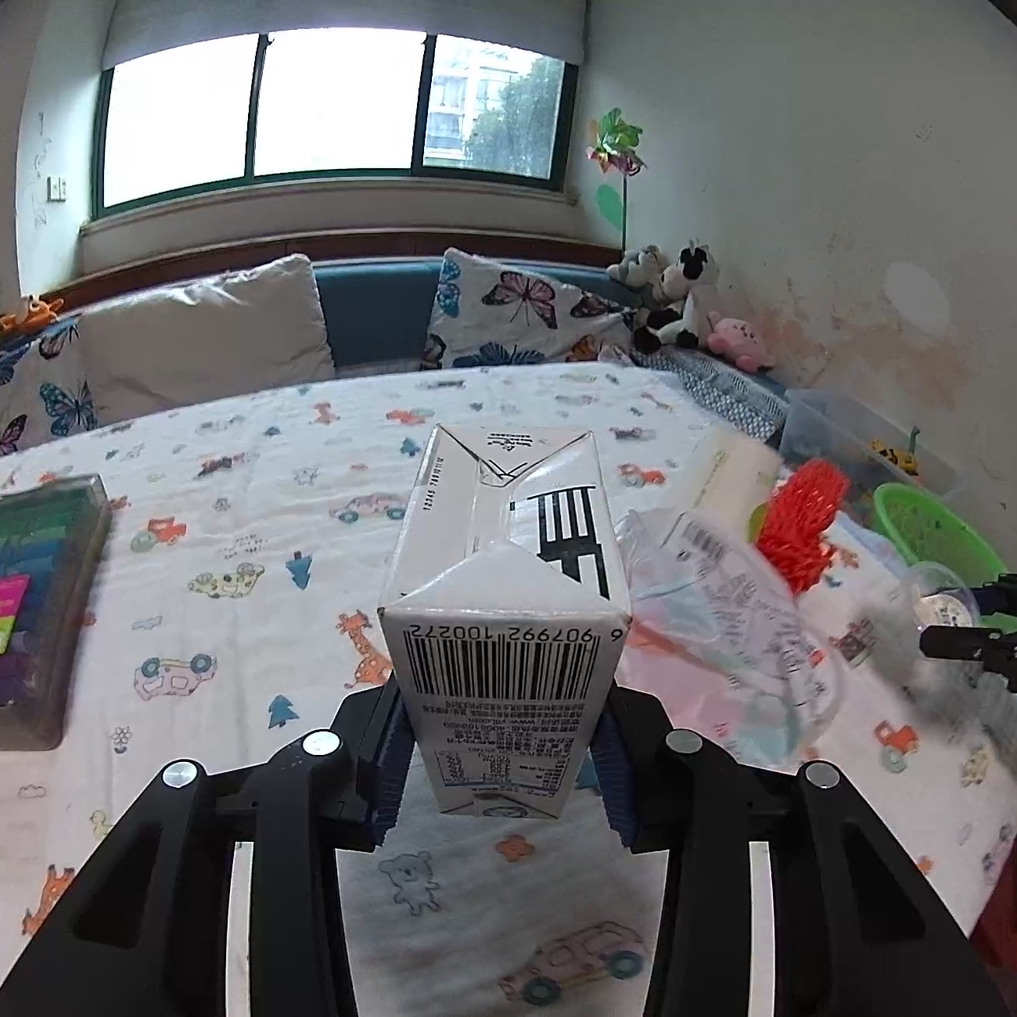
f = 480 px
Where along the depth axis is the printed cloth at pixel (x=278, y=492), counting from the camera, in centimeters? 32.3 cm
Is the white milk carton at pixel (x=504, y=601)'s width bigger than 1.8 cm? yes
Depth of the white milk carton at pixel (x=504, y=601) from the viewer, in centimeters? 7.9 cm
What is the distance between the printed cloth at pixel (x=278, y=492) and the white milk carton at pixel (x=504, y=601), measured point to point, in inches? 11.6 in
